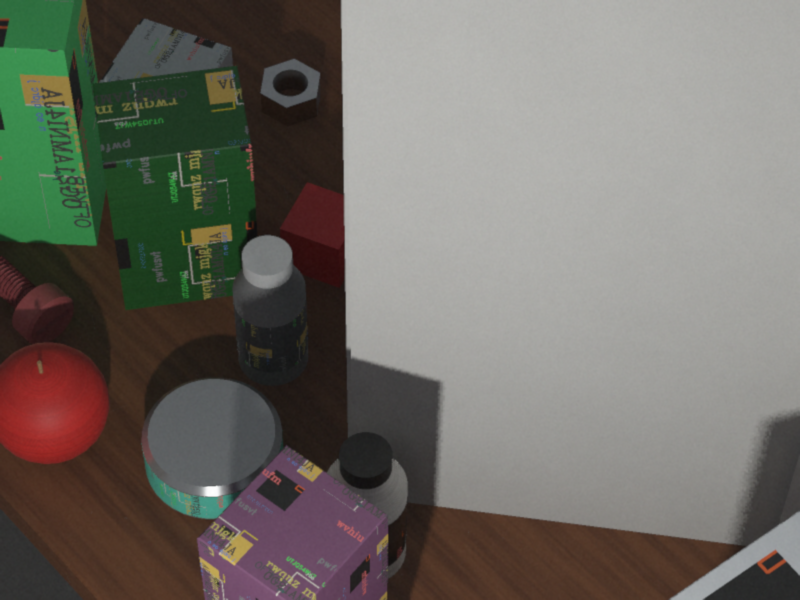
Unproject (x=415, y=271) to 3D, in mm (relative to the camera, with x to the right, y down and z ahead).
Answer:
(8, -15, 1151)

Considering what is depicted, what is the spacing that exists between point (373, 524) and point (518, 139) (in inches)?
8.26

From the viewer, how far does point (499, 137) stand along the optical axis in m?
1.054

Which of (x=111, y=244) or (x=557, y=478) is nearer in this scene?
(x=557, y=478)

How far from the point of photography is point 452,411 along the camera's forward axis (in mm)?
1255

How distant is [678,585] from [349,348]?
255mm

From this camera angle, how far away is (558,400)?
123.0 cm

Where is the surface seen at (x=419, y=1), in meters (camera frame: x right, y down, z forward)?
(0.009, -0.133, 0.986)

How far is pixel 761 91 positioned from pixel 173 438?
0.478 m

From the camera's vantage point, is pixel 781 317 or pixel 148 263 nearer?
pixel 781 317

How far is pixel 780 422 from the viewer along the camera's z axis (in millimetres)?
1217

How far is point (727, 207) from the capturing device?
1.073m

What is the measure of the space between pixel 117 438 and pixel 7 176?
0.600 ft

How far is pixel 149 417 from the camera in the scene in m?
1.338

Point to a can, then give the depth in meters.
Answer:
(208,443), 1.326 meters

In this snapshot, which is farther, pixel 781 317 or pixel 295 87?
pixel 295 87

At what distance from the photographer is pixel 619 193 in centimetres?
107.6

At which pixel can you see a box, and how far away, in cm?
(177, 183), 133.0 cm

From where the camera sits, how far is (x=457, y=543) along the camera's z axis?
132.8 centimetres
